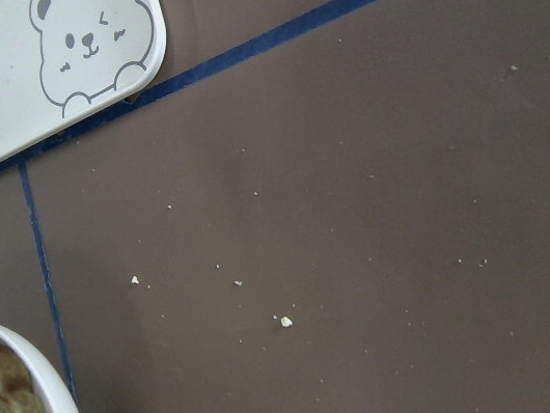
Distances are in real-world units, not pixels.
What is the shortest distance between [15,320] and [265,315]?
0.251m

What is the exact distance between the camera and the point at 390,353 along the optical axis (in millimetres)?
260

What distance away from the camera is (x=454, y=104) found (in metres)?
0.232

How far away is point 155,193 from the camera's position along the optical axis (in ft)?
1.069

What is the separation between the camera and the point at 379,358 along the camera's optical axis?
0.264m

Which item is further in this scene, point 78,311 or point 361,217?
point 78,311

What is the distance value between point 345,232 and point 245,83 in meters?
0.106

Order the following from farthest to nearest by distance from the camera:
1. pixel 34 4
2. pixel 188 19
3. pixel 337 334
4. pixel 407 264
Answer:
pixel 34 4
pixel 188 19
pixel 337 334
pixel 407 264

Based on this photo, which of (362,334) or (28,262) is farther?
(28,262)

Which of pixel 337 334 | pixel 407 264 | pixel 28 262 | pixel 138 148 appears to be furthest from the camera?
pixel 28 262

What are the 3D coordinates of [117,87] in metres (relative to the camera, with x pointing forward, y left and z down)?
(0.328, 0.108, -0.082)

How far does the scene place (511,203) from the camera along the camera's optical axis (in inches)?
8.88

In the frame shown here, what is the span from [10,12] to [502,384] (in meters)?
0.423

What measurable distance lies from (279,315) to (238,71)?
14.9 centimetres

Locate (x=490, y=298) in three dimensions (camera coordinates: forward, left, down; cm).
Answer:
(23.4, -10.4, 4.4)

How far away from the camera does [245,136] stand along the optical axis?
0.288m

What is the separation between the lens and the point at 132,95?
326 millimetres

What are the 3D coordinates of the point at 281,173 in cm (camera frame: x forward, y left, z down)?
(28.0, -0.4, -1.9)

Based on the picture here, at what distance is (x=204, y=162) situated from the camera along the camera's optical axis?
304 millimetres

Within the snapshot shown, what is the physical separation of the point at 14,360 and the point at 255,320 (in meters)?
0.135

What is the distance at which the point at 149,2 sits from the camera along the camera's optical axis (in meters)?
0.303

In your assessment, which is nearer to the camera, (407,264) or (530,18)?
(530,18)

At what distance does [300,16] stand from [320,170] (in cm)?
8.6
